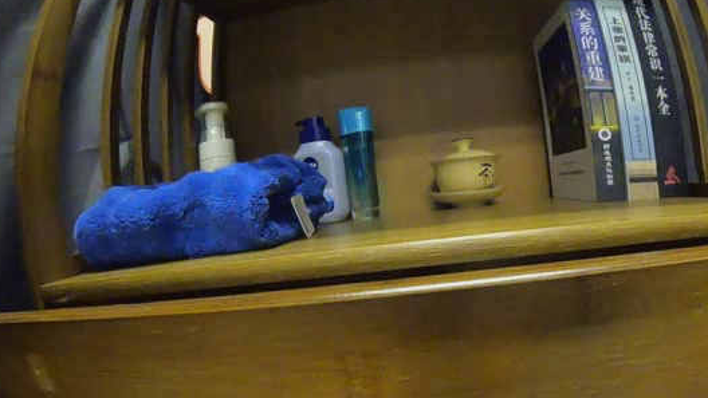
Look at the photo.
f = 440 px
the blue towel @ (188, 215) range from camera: 27.8 centimetres.
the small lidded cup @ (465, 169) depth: 47.8 centimetres.
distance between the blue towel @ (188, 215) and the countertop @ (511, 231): 20.1 centimetres.
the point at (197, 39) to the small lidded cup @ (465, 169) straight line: 43.1 centimetres.
